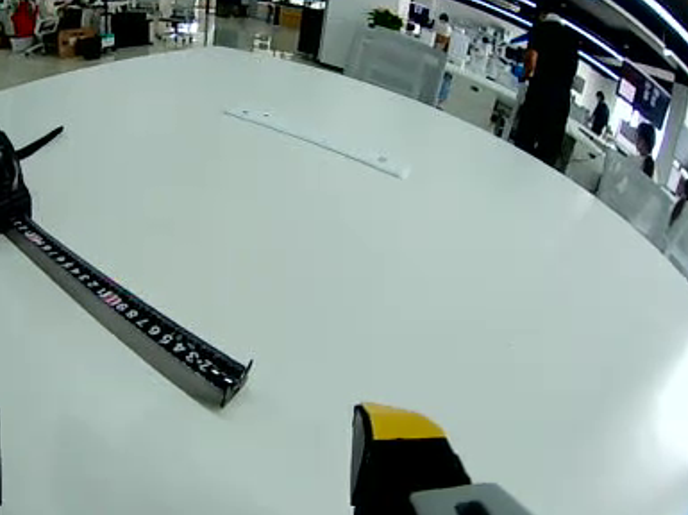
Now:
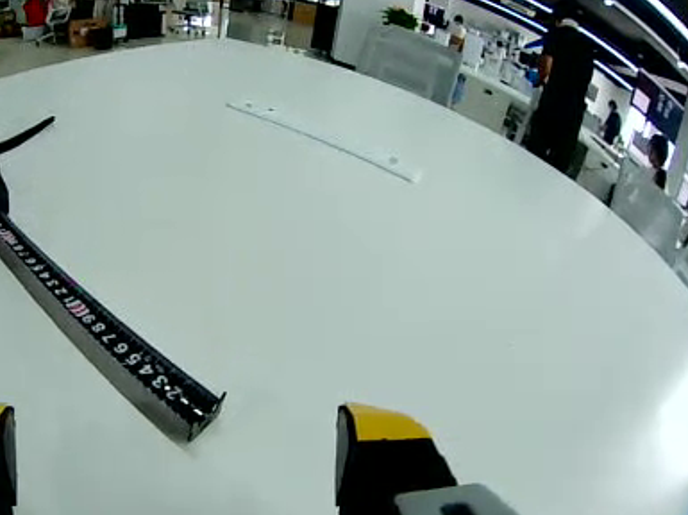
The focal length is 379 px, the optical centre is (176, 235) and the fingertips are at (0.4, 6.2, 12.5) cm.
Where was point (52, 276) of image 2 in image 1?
[83, 271]
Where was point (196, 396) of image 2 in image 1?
[224, 368]
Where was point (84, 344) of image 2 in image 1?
[121, 331]
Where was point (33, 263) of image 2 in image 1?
[62, 261]
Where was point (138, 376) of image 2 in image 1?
[172, 353]
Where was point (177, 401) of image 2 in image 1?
[209, 373]
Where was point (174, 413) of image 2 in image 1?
[209, 384]
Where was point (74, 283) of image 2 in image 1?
[104, 276]
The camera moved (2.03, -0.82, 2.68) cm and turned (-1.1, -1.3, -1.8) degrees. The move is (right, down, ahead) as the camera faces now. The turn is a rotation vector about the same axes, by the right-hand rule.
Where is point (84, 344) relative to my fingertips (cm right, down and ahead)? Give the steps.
Match in image 1: (121, 331)
Lens distortion: small
Corrected for the turn = (121, 331) rotated by (1.1, 1.3, 1.8) degrees = (127, 321)
Disparity in x = 127 − 84 = 43 px
Pixels from centre = 127 − 176 = -49 px
Depth = (focal length × move right − pixels from centre × move ahead) / disparity = (379 × 2.03 − (-49) × 2.68) / 43 = (769.37 − (-131.32)) / 43 = 900.69 / 43 = 20.9 cm
Right of the camera ≈ -5.3 cm
Down from the camera ≈ 6.3 cm
Offset = (right, down, depth) − fingertips = (-5.3, 6.3, 20.9) − (0.4, 6.2, 12.5) = (-5.7, 0.1, 8.4) cm
Would closing now pinch that exact spot? no
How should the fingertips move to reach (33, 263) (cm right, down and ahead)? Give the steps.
Match in image 1: (62, 261)
Lens distortion: too large to triangulate
Depth ≈ 25.1 cm
Right of the camera ≈ -10.0 cm
Down from the camera ≈ 1.9 cm
Offset = (right, down, depth) − fingertips = (-10.0, 1.9, 25.1) − (0.4, 6.2, 12.5) = (-10.4, -4.3, 12.6) cm
Would closing now pinch that exact spot? no
